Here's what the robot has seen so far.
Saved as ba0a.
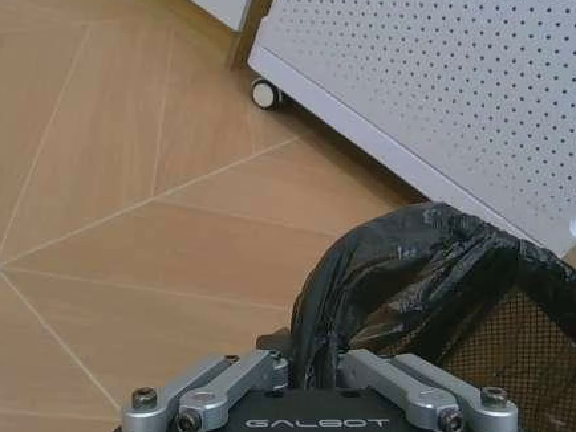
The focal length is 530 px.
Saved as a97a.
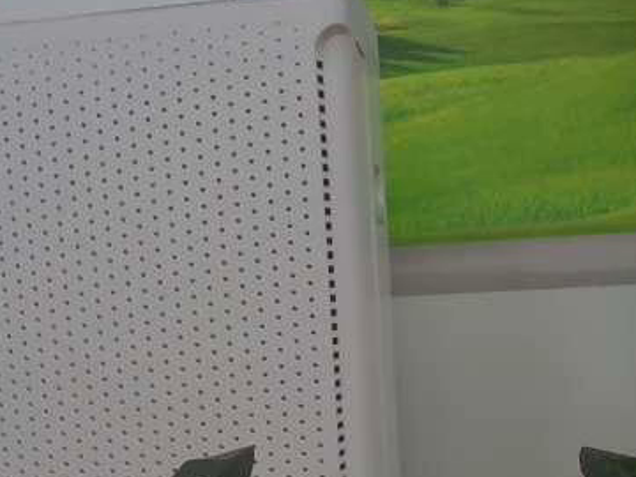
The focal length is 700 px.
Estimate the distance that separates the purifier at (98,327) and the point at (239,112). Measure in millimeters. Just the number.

260

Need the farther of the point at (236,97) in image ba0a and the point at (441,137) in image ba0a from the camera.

point at (236,97) in image ba0a

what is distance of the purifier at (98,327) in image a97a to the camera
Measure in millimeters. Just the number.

723

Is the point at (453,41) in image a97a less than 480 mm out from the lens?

no

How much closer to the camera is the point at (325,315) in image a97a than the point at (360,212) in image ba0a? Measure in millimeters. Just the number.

105

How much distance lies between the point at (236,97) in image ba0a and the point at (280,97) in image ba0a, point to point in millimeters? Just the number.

75

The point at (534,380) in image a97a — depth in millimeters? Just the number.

1126

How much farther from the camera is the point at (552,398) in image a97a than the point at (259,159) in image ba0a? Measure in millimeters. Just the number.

341

